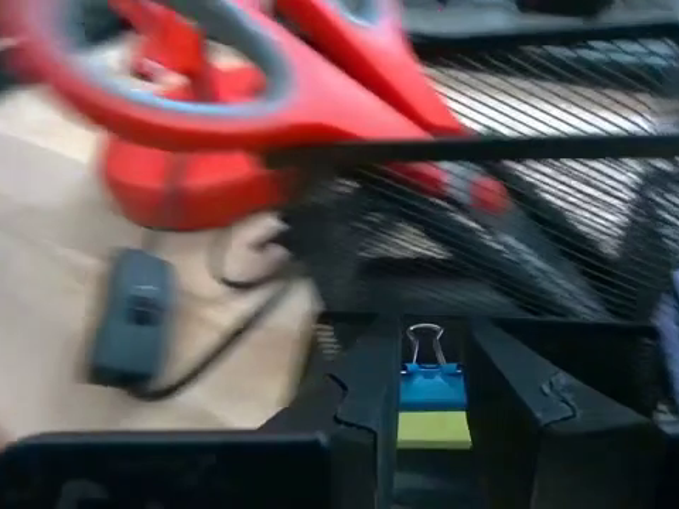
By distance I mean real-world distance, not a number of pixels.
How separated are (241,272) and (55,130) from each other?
0.25m

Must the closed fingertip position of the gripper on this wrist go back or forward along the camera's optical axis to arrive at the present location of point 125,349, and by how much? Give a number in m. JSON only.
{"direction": "forward", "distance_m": 0.072}

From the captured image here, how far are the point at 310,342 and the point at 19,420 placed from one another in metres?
0.12

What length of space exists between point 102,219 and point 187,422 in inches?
6.13

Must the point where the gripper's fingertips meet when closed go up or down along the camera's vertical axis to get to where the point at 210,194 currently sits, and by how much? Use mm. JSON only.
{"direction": "up", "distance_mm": 49}

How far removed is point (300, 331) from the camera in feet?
0.64

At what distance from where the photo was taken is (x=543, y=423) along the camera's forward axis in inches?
2.25

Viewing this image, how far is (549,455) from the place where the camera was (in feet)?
0.18

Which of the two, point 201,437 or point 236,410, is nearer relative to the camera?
point 201,437

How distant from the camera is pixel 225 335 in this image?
0.663 ft

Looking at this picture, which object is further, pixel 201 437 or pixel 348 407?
pixel 348 407

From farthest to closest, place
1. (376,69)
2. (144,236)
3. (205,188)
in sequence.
(144,236) → (205,188) → (376,69)

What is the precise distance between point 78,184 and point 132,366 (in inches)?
7.37

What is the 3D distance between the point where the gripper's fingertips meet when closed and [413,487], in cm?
6.2

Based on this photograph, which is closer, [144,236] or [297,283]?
[297,283]

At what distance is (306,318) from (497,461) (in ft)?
0.43

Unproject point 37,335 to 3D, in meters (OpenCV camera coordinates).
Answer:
(-0.138, 0.037, 0.226)

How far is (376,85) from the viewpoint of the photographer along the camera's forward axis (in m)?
0.14

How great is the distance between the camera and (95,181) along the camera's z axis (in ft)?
1.03

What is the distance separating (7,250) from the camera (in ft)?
0.92

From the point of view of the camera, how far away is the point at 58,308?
23.6 centimetres

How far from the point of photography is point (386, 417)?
0.07 metres

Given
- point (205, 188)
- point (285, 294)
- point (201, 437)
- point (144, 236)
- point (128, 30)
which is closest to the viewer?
point (201, 437)

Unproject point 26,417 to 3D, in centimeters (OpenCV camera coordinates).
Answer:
(-12.3, 6.5, 19.5)

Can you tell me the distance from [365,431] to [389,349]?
2.9 centimetres

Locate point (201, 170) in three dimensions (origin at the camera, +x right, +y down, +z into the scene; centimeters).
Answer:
(-7.1, -4.4, 24.7)

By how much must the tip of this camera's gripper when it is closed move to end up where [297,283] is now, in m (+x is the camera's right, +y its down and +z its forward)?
(-0.041, -0.005, 0.107)
